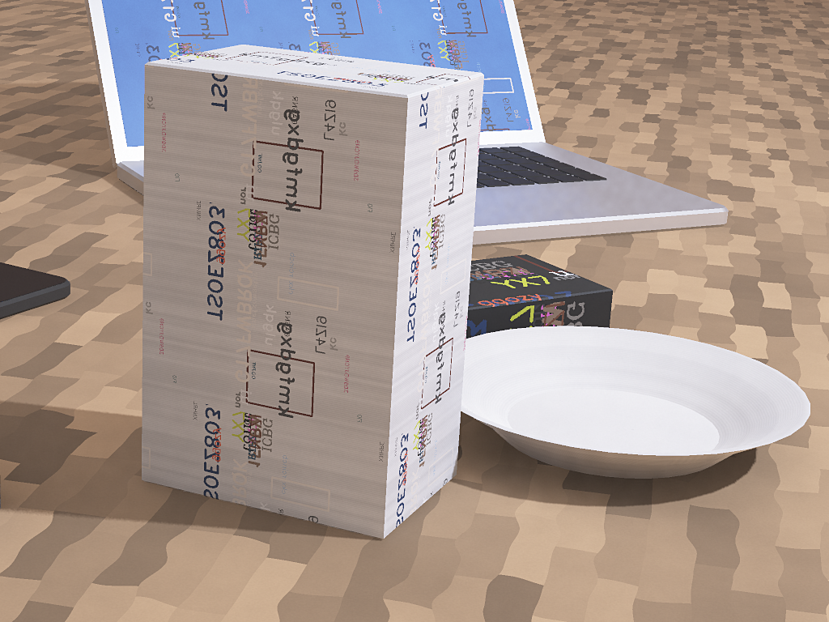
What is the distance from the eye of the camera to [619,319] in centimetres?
78.4

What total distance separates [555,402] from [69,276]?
0.28 meters

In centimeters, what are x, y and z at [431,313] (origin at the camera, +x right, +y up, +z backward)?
(0.6, -0.1, -52.9)

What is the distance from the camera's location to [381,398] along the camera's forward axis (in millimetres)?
510

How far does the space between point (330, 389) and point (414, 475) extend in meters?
0.05

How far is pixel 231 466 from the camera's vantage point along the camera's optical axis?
1.775 ft

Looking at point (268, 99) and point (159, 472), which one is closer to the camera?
point (268, 99)

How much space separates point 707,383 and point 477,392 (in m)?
0.10

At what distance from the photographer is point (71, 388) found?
0.65 m

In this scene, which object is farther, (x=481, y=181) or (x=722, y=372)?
(x=481, y=181)

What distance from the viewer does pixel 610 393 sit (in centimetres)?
66.6

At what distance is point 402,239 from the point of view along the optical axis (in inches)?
19.51

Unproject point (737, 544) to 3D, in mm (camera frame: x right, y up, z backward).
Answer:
(110, -80, -537)

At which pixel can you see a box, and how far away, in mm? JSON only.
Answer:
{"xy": [306, 280], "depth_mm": 511}

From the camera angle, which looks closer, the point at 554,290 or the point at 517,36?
the point at 554,290

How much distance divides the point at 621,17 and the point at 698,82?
592 millimetres

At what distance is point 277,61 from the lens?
53.5 centimetres

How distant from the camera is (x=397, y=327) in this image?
1.652 feet
